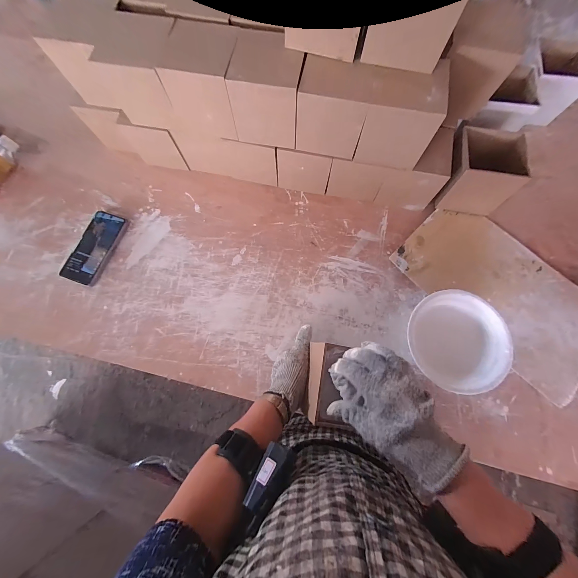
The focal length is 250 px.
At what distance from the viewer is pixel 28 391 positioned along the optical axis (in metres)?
1.16

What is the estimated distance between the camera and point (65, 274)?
0.51 metres

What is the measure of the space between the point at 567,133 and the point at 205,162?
2.881ft

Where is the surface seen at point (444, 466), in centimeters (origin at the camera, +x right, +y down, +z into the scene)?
(15.4, 17.6, 24.6)

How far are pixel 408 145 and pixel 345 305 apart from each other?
300 millimetres

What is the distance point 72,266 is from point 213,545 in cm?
54.3

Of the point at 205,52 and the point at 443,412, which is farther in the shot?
the point at 443,412

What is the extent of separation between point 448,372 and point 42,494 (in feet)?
3.96

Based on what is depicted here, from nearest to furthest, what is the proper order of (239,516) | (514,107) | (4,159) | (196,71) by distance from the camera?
(239,516), (196,71), (514,107), (4,159)

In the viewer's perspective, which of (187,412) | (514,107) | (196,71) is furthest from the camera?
(187,412)

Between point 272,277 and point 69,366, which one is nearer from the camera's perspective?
point 272,277

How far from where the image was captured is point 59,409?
3.717 feet

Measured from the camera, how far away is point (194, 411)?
1.13 metres

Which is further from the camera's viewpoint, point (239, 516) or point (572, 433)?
point (572, 433)

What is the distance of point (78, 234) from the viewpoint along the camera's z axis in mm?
541

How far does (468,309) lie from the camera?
17.37 inches

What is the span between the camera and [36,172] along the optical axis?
0.58 metres

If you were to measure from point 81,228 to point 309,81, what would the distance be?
545mm

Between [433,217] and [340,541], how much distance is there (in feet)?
1.85

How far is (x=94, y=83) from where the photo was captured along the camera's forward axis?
17.09 inches

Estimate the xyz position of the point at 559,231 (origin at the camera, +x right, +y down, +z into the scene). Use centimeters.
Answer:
(58.4, -12.3, 53.5)

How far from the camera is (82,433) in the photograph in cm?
111.7

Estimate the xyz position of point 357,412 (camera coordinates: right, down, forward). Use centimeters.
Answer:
(8.3, 14.9, 30.0)
